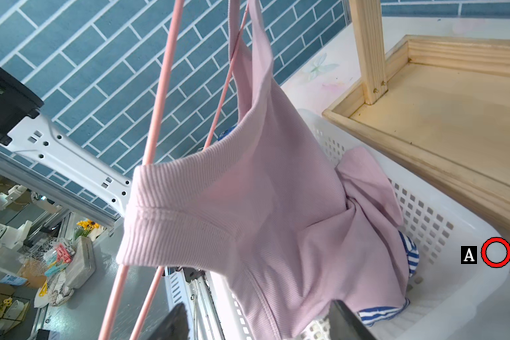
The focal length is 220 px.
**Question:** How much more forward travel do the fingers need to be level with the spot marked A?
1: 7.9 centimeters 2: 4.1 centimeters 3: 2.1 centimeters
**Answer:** 1: 7.9 centimeters

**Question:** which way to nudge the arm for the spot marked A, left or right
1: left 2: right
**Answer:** 2: right

